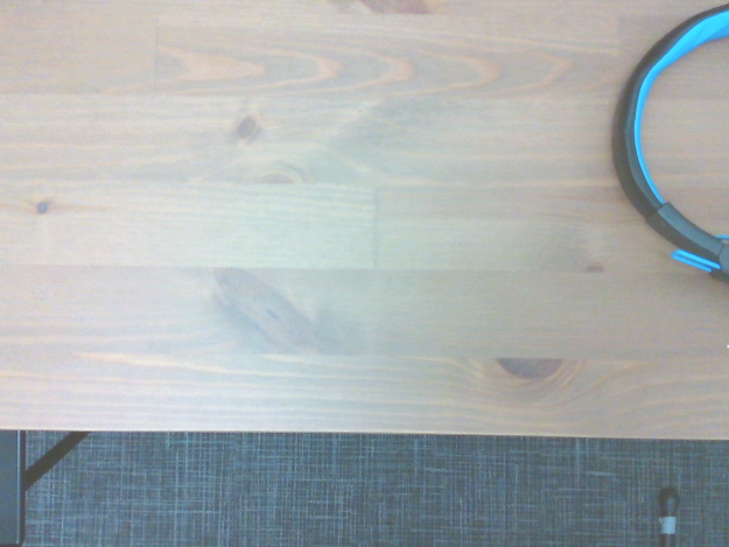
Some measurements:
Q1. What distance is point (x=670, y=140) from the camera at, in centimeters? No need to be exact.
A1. About 37 cm.

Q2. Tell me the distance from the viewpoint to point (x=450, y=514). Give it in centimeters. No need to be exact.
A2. Its depth is about 113 cm.

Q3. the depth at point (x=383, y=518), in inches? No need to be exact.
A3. Looks like 45 in.

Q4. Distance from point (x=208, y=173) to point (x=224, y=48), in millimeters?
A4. That's roughly 68 mm.

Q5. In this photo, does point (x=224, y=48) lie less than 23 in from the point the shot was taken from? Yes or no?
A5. yes

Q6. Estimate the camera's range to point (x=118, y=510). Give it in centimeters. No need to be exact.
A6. It's about 114 cm away.

